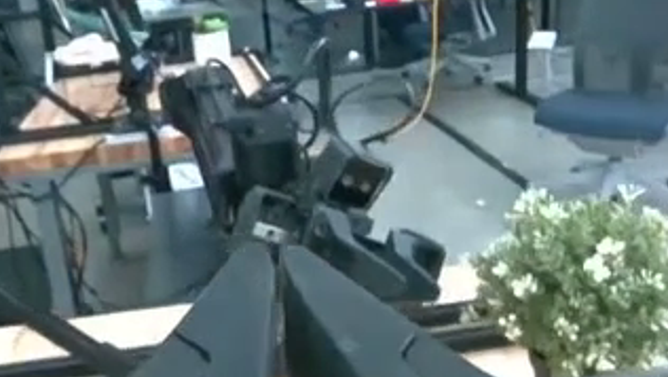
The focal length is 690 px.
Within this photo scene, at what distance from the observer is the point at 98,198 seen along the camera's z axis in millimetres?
3003

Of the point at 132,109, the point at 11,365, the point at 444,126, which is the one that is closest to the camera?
the point at 11,365

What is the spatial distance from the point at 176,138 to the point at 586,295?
1224mm

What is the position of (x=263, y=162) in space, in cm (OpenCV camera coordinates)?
(-5.8, -2.1, 54.3)

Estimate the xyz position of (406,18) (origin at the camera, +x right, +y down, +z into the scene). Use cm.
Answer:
(48.9, -119.6, 491.2)

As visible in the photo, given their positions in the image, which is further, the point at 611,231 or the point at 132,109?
the point at 132,109

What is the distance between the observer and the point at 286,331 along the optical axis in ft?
0.307

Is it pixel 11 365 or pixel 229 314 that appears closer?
pixel 229 314

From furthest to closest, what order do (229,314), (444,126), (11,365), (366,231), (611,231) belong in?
(444,126)
(11,365)
(611,231)
(366,231)
(229,314)

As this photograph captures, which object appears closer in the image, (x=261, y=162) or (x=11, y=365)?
(x=261, y=162)

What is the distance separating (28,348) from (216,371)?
0.834 meters

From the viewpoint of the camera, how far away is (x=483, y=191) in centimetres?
345.2

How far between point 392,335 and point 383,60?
4.974m

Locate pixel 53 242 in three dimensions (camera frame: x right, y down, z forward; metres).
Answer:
(-0.743, 0.144, 1.743)

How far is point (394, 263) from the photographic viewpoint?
497 mm

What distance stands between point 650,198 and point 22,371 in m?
3.028

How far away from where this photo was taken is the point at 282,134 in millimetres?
549

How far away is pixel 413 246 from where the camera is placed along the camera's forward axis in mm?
551

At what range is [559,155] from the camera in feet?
12.599

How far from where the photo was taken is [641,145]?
2965 millimetres

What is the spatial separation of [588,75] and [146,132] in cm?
230.2

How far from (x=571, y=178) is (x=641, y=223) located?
292.2 cm

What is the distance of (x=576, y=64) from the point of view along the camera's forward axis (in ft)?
10.938
